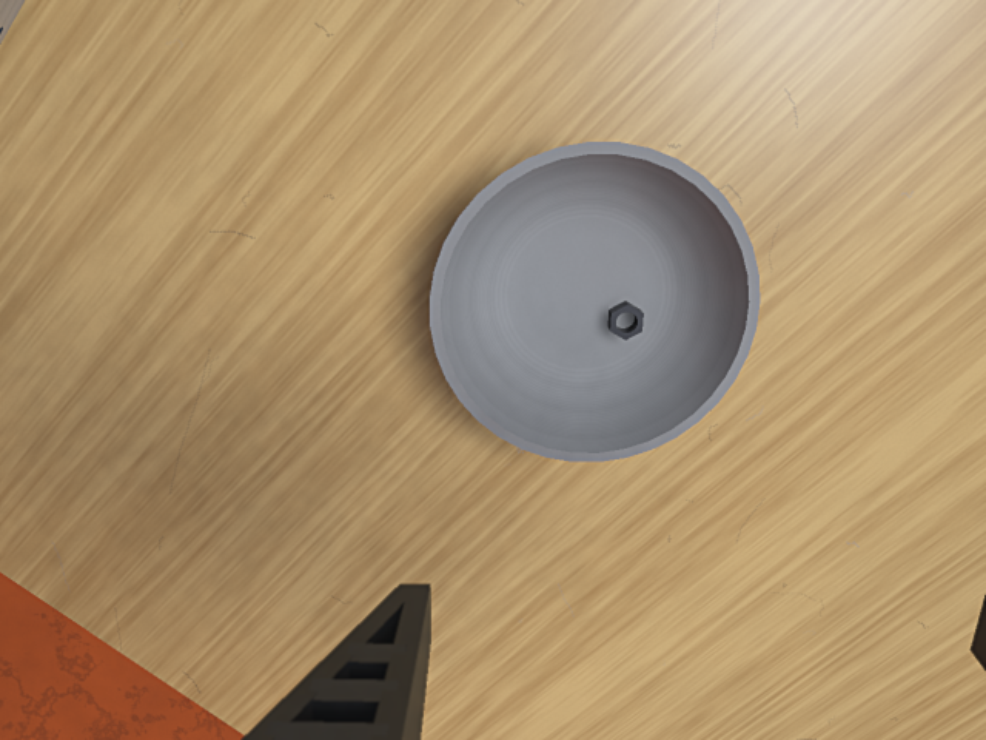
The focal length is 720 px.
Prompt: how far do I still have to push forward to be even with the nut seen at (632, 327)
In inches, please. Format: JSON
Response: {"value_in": 4.7}

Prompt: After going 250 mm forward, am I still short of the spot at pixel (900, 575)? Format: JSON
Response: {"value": false}

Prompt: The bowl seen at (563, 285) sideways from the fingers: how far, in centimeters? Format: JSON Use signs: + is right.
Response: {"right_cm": -1.1}

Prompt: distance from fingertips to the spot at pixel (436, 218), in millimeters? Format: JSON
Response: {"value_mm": 142}

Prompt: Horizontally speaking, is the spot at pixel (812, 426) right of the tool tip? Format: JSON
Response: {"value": true}

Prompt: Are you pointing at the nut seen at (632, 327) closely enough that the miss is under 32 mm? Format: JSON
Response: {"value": true}

